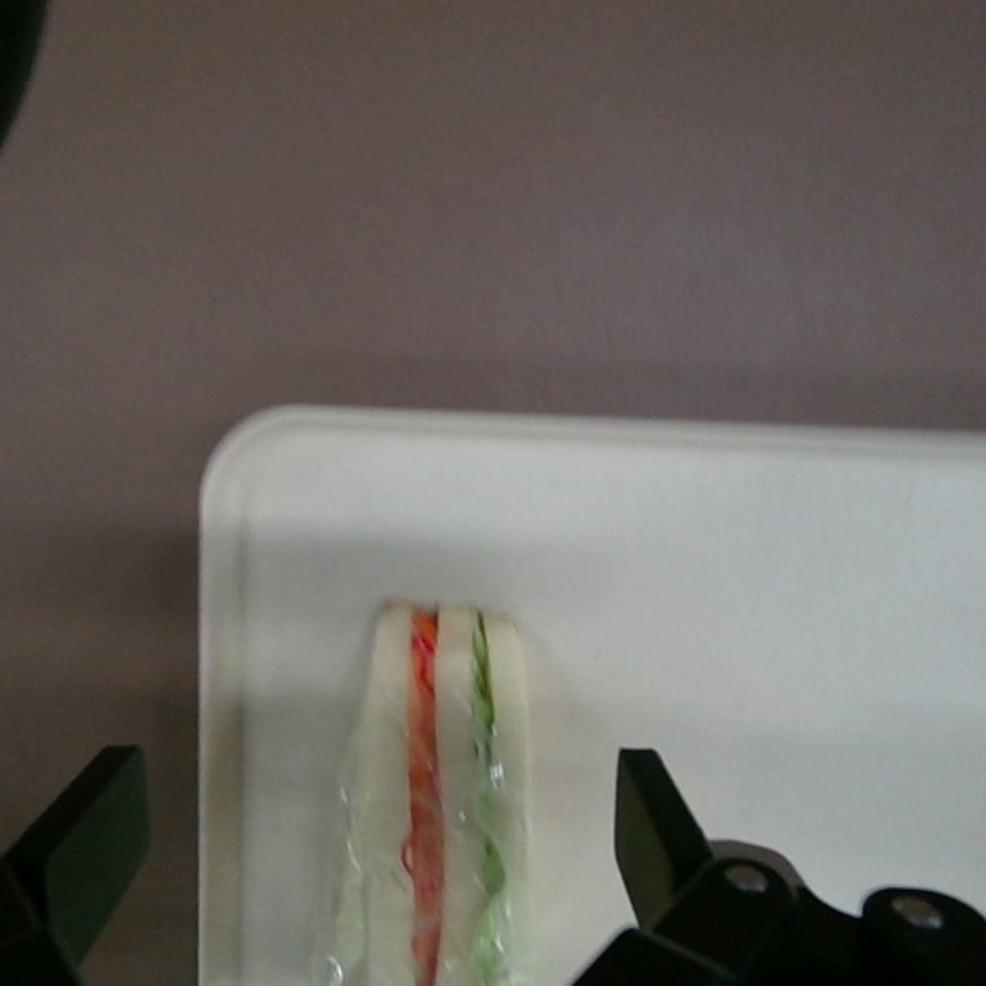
Verify: TCP axis passes within 3.7 cm of the sandwich located at (430, 810). Yes or no? -> No.
For the cream tray located at (810, 617), what's the left/right correction for the gripper? -> Right by 13.4 cm.
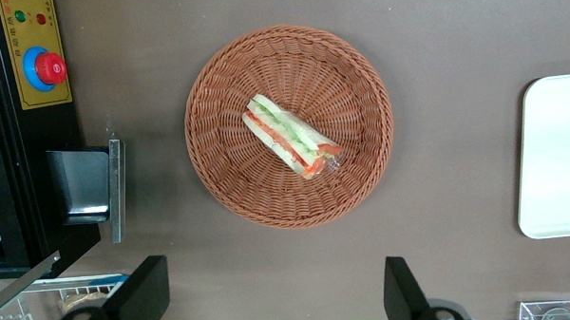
For the basket located at (228, 169), what's the left/right correction for the gripper? -> Left by 10.7 cm.
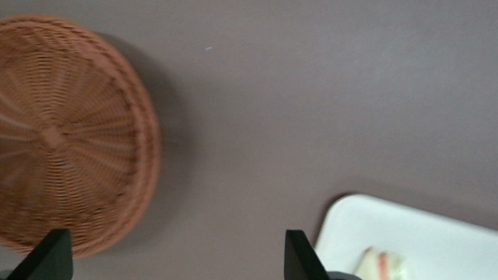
For the basket located at (42, 132), what's the left/right correction for the gripper? -> Left by 19.8 cm.
